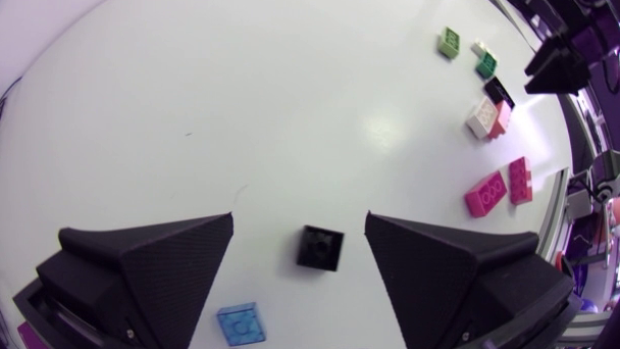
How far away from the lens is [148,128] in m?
0.193

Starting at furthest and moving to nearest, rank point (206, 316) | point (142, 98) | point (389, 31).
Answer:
point (389, 31)
point (142, 98)
point (206, 316)

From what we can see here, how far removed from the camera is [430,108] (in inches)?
9.72

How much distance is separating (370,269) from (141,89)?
0.308 meters

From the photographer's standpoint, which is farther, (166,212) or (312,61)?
(312,61)

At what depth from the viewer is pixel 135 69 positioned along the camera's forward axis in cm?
20.8

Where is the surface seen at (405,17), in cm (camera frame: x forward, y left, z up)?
(29.8, -16.4, 25.6)

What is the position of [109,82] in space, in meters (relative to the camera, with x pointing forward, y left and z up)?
(0.198, 0.260, 0.116)

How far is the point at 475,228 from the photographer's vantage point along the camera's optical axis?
215 mm

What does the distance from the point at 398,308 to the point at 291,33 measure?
0.292 metres

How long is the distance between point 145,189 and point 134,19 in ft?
0.986

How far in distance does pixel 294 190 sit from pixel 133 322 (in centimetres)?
16.6

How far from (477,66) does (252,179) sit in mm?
396

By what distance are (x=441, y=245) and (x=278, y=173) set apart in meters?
0.158

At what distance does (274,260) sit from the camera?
181 millimetres

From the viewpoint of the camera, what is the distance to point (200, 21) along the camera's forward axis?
0.785 feet

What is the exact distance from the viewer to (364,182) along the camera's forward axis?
0.210 m

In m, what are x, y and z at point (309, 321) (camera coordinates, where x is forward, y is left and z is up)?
(0.170, -0.001, -0.127)

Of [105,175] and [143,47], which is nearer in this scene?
[105,175]

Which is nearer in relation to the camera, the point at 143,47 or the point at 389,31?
the point at 143,47

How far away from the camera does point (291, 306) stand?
6.79 inches

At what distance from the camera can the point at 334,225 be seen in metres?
0.196

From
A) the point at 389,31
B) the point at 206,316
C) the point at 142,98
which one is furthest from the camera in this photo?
the point at 389,31
